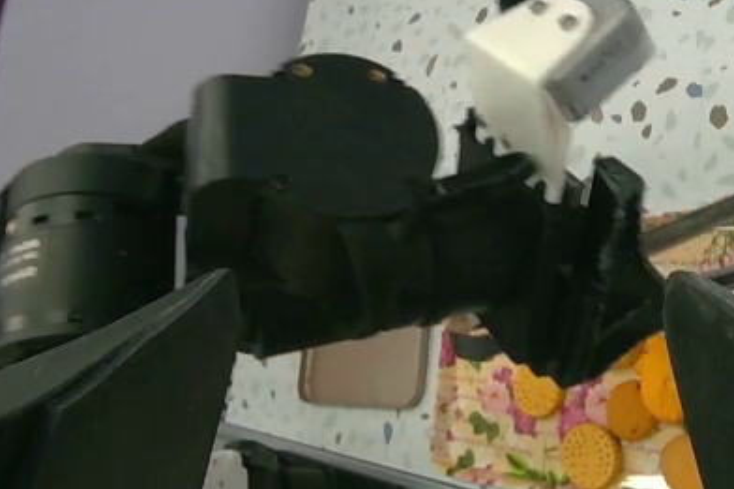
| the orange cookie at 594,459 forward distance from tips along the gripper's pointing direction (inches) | 4.6 |
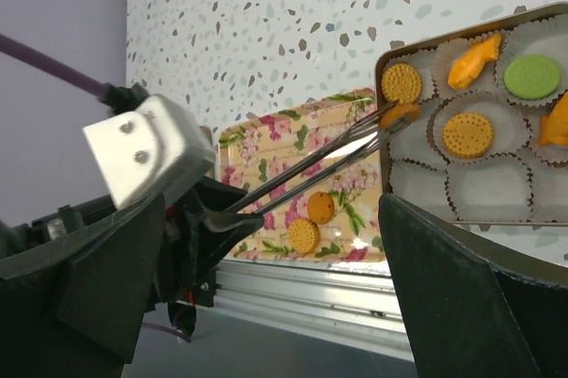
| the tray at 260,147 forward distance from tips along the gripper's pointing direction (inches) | 12.0 |
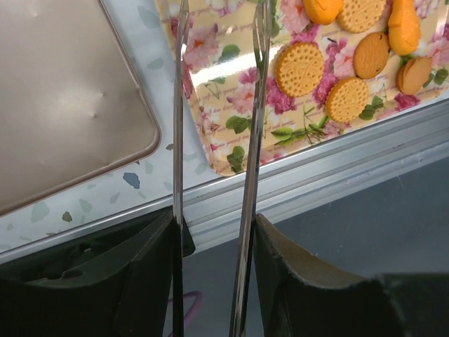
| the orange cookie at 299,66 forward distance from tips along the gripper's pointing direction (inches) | 6.1 |
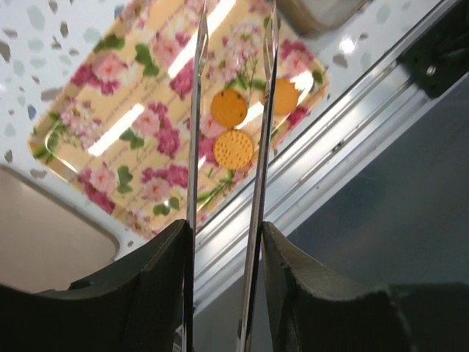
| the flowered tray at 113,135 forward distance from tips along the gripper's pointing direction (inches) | 7.0 |
